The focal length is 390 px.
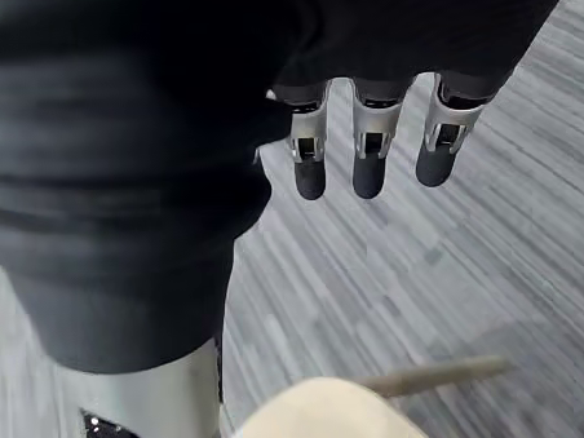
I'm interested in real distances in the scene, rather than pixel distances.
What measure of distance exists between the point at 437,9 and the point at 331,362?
2.624ft

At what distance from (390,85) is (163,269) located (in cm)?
10.0

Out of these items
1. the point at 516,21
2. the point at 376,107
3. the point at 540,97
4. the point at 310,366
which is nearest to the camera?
the point at 516,21

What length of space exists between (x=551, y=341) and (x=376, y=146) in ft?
1.735

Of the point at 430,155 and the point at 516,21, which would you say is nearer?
the point at 516,21

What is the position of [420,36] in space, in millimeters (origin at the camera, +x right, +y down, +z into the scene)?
(24, -33, 77)

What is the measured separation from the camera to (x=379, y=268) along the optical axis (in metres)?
0.768

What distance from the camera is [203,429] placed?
0.217 feet

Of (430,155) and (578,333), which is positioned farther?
(578,333)

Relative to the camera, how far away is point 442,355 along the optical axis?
633 mm

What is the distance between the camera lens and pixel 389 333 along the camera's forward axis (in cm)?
71.6

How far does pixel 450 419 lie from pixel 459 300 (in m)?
0.194

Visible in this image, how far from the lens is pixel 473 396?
58.3 cm

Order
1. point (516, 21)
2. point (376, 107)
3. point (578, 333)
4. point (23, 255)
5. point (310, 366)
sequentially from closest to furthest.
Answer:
1. point (23, 255)
2. point (516, 21)
3. point (376, 107)
4. point (578, 333)
5. point (310, 366)

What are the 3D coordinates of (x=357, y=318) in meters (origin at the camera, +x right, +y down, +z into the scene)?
(0.130, 0.200, 0.776)

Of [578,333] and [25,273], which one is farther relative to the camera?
[578,333]

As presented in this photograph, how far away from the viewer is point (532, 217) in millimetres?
596

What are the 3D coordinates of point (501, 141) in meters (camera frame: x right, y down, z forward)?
(0.349, -0.128, 0.662)

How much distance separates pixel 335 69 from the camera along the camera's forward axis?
81 millimetres

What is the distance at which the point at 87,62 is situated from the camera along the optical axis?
42mm

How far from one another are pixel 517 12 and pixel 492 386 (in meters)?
0.627

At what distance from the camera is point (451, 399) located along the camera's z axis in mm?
604

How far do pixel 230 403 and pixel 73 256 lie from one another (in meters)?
1.062
